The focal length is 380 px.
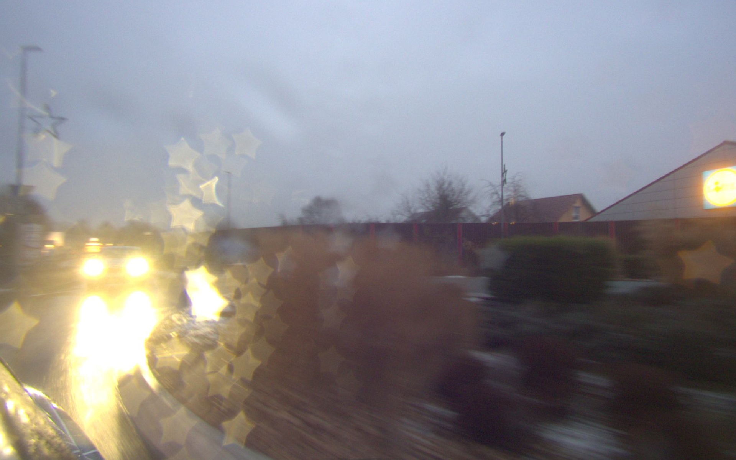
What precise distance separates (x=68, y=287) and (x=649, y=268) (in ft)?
59.7

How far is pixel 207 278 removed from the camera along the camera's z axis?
18.8m

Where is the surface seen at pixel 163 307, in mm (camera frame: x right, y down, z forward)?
(-12648, 4862, 24288)

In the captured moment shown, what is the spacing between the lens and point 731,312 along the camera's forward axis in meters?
4.27

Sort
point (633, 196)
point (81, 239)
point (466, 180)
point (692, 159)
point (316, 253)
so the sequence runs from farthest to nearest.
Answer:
point (81, 239)
point (466, 180)
point (633, 196)
point (692, 159)
point (316, 253)

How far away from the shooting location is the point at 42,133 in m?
13.8

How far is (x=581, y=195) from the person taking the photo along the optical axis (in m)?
59.2

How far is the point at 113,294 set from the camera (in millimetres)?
14257

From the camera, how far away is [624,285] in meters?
5.57

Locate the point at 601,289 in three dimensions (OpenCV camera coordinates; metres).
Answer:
(3.30, 0.81, 5.28)

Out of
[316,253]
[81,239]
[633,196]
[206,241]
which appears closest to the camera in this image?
[316,253]

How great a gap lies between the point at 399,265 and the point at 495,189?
42.8 metres

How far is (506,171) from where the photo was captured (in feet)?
74.6

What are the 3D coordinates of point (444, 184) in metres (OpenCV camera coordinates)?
(11.30, -5.85, 52.70)

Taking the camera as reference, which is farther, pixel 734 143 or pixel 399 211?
pixel 399 211

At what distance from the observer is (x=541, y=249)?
548cm

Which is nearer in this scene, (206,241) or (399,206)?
(206,241)

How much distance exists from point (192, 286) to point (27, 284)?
7802 mm

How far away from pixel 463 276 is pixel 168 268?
81.6ft

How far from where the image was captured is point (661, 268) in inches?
236

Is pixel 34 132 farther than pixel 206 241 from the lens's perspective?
No

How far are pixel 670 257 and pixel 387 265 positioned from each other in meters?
4.89

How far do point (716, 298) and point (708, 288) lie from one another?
0.38 metres
